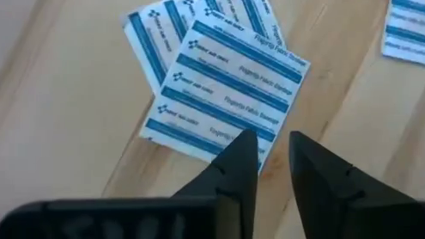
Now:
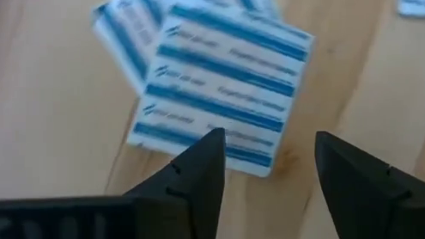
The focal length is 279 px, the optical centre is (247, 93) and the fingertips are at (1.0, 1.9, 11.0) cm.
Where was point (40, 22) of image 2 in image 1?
[76, 20]
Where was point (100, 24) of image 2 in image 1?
[129, 29]
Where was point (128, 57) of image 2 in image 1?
[150, 60]
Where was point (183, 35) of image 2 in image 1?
[201, 48]
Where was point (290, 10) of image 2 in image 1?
[292, 40]
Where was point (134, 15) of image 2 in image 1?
[160, 25]
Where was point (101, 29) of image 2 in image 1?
[130, 33]
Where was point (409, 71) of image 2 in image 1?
[384, 103]
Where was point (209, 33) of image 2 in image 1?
[223, 50]
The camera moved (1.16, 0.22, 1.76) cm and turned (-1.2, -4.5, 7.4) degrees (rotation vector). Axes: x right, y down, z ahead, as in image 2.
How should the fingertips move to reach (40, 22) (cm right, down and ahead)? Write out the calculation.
In image 1: (76, 20)
Lens distortion: small
Without the rotation = (76, 20) rotated by (1.2, 4.5, -7.4) degrees = (96, 38)
Parallax in x = 96 - 40 = 56 px
Pixels from centre = 96 - 247 = -151 px
Depth = (focal length * move right - pixels from centre * move ahead) / parallax = (279 * 1.16 - (-151) * 1.76) / 56 = (323.64 - (-265.76)) / 56 = 589.4 / 56 = 10.5 cm
Right of the camera = (x - centre x) * depth / focal length = (40 - 247) * 10.5 / 279 = -7.8 cm
Down from the camera = (y - centre y) * depth / focal length = (22 - 93) * 10.5 / 279 = -2.7 cm
Offset = (right, down, depth) - fingertips = (-7.8, -2.7, 10.5) - (1.0, 1.9, 11.0) = (-8.8, -4.6, -0.5) cm
Between the fingers? no
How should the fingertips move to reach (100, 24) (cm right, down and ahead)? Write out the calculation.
In image 1: (129, 29)
Lens distortion: small
Without the rotation = (129, 29) rotated by (1.2, 4.5, -7.4) degrees = (146, 39)
Parallax in x = 146 - 100 = 46 px
Pixels from centre = 146 - 247 = -101 px
Depth = (focal length * move right - pixels from centre * move ahead) / parallax = (279 * 1.16 - (-101) * 1.76) / 46 = (323.64 - (-177.76)) / 46 = 501.4 / 46 = 10.9 cm
Right of the camera = (x - centre x) * depth / focal length = (100 - 247) * 10.9 / 279 = -5.7 cm
Down from the camera = (y - centre y) * depth / focal length = (24 - 93) * 10.9 / 279 = -2.7 cm
Offset = (right, down, depth) - fingertips = (-5.7, -2.7, 10.9) - (1.0, 1.9, 11.0) = (-6.7, -4.6, -0.1) cm
Between the fingers? no
